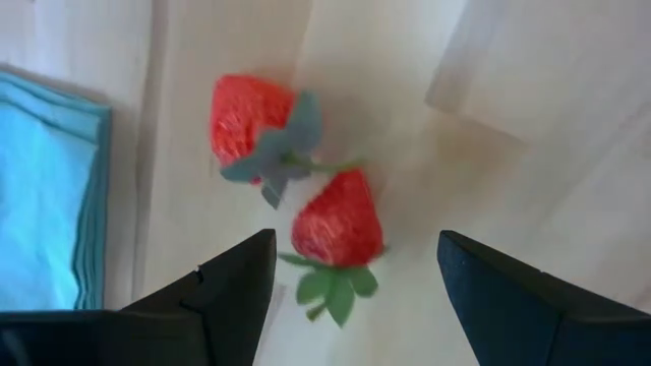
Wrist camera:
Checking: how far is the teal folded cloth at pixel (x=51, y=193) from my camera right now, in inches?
5.1 in

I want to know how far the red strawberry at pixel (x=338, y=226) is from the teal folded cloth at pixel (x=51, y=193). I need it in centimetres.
11.6 cm

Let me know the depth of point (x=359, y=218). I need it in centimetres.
11.3 cm

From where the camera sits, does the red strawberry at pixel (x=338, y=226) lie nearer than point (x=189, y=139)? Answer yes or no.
Yes

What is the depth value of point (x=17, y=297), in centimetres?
17.9 cm

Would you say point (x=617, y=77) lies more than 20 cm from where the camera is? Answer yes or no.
No

